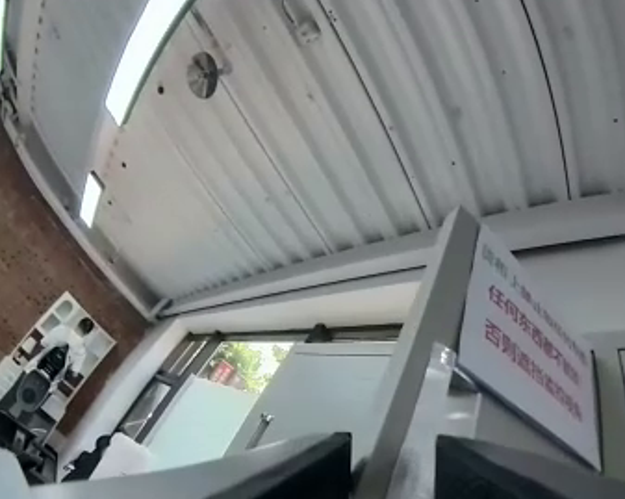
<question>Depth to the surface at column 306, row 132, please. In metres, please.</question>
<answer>Approximately 1.513 metres.</answer>
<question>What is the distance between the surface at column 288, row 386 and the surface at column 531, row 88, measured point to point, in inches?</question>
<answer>Best guess: 51.4 inches.</answer>
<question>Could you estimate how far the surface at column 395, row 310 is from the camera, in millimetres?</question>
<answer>1489 millimetres from the camera.</answer>
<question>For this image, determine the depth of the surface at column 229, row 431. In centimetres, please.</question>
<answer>The surface at column 229, row 431 sits about 170.8 centimetres away.</answer>
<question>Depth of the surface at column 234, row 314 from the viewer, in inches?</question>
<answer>Somewhere near 103.7 inches.</answer>
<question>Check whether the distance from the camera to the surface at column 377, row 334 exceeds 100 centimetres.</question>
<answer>yes</answer>
